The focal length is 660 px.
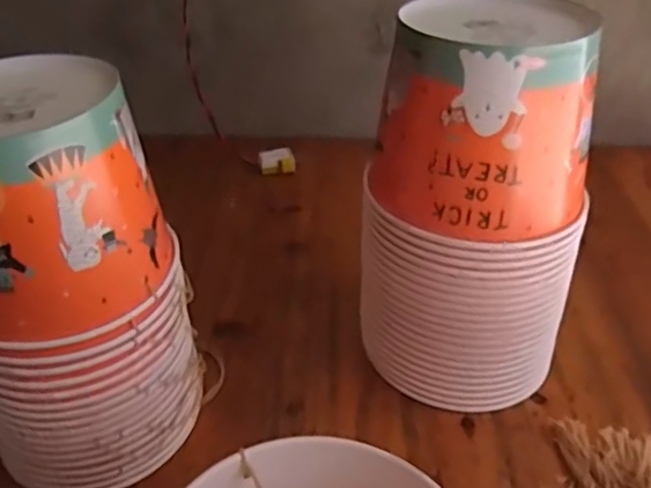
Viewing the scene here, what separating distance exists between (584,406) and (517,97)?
273 millimetres

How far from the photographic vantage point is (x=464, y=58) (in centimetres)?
40.4

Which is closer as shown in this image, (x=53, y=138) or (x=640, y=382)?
(x=53, y=138)

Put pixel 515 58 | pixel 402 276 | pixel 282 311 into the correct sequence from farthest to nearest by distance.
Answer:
pixel 282 311 → pixel 402 276 → pixel 515 58

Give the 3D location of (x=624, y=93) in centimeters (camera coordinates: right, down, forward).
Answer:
(37.8, -19.3, 86.6)

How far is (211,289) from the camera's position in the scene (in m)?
0.655

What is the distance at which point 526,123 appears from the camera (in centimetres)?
42.2

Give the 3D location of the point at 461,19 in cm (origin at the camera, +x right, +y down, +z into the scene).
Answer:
(9.6, -15.9, 47.0)

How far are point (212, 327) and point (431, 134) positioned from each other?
28.9 cm

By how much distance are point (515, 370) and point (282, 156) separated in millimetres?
415

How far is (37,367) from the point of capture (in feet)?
1.348

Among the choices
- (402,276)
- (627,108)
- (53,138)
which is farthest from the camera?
(627,108)

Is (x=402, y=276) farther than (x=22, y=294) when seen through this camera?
Yes

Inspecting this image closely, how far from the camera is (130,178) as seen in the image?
398 mm

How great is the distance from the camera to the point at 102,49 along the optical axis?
0.796m

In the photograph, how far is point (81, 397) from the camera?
43.1 centimetres

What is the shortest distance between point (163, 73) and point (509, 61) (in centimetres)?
56.6

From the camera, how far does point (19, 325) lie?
0.389 metres

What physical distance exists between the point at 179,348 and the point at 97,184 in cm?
15.8

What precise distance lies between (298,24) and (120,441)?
0.569 metres

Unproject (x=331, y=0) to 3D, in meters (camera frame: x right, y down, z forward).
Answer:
(0.007, -0.307, 0.822)

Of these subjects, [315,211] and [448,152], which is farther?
[315,211]

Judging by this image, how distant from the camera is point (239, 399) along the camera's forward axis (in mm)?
556
